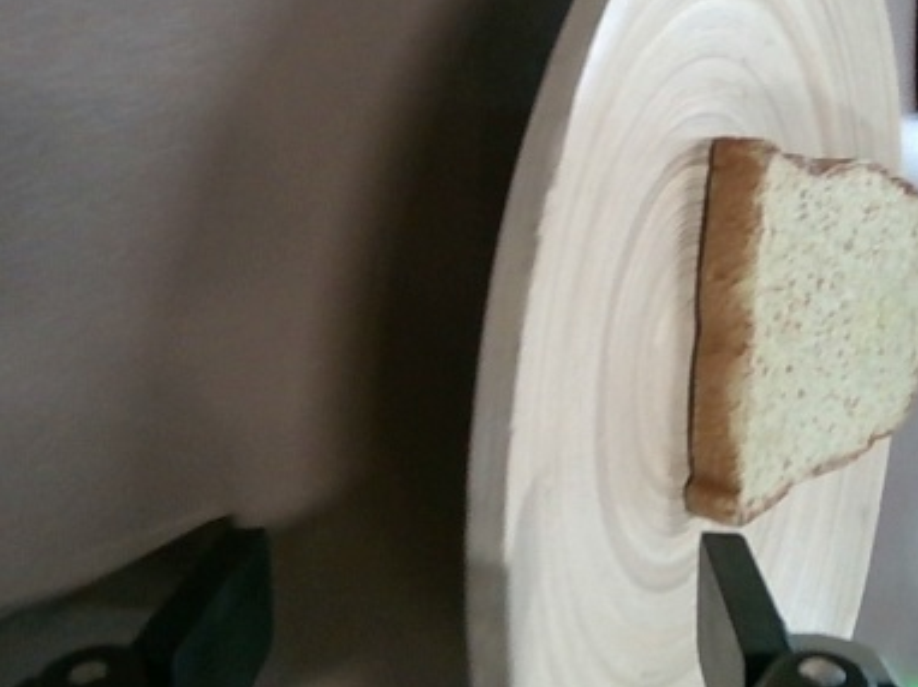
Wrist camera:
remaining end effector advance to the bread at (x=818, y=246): 151 millimetres.
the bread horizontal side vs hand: Right.
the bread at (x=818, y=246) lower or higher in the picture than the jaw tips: Higher.
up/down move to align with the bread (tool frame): Up 51 millimetres.
